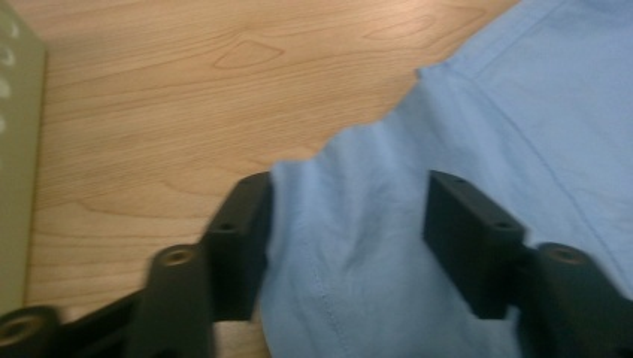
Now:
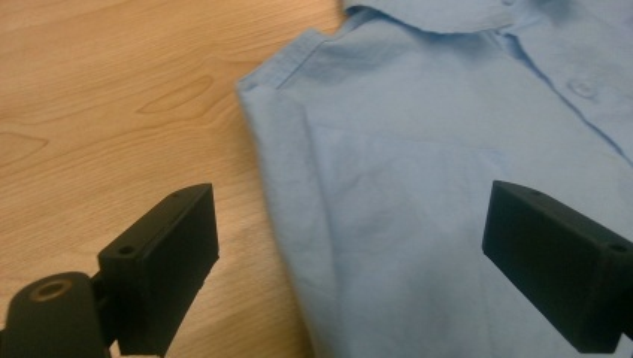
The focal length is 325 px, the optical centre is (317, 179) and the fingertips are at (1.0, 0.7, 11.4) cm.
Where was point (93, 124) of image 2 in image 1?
[323, 42]
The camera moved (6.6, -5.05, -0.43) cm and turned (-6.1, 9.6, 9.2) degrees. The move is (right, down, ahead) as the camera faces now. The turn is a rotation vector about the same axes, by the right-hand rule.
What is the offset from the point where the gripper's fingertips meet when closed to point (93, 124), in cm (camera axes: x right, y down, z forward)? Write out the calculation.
Same point in image 1: (323, 42)
Lens distortion: small
Corrected for the turn = (323, 42) rotated by (6.1, -9.6, -9.2) degrees = (241, 2)
Disparity in x = 241 − 93 = 148 px
Pixels from centre = 241 − 317 = -76 px
Depth = (focal length × move right − pixels from centre × move ahead) ÷ disparity = (325 × 6.6 − (-76) × (-0.43)) ÷ 148 = (2145 − 32.68) ÷ 148 = 2112.32 ÷ 148 = 14.3 cm
Right of the camera = (x − centre x) × depth ÷ focal length = (93 − 317) × 14.3 ÷ 325 = -9.9 cm
Down from the camera = (y − centre y) × depth ÷ focal length = (124 − 179) × 14.3 ÷ 325 = -2.4 cm
Offset = (right, down, depth) − fingertips = (-9.9, -2.4, 14.3) − (1.0, 0.7, 11.4) = (-10.9, -3.1, 2.9) cm
Between the fingers? no
